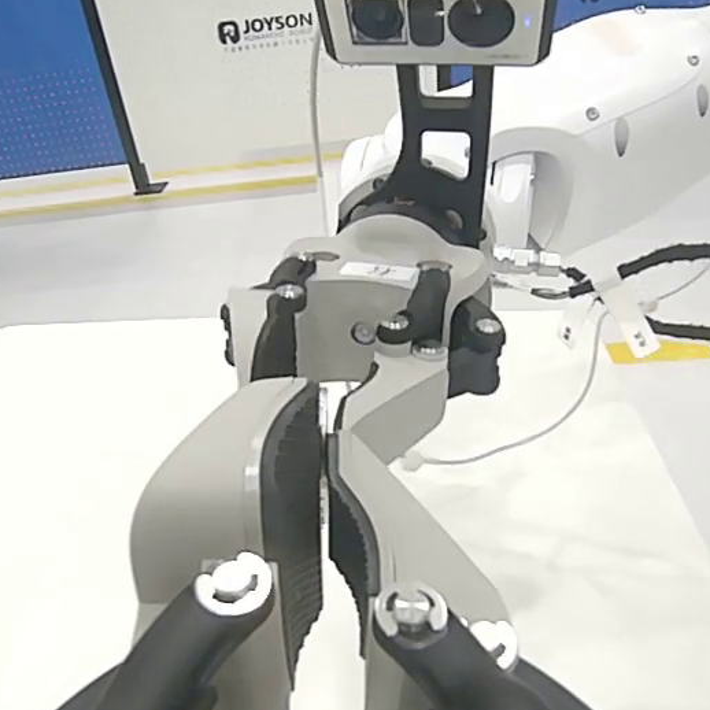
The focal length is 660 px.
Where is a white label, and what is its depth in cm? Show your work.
Pixel: (354, 266)
Edges: (341, 267), (417, 277)
Size in the image = √((417 - 341)² + (277 - 267)²) = 77 px
Physical size ≈ 2.7 cm
Depth = focal length × physical size / size in the image = 660 × 2.7 / 77 = 23.1 cm
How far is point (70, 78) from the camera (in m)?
2.901
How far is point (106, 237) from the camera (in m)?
2.775
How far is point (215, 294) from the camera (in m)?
2.279
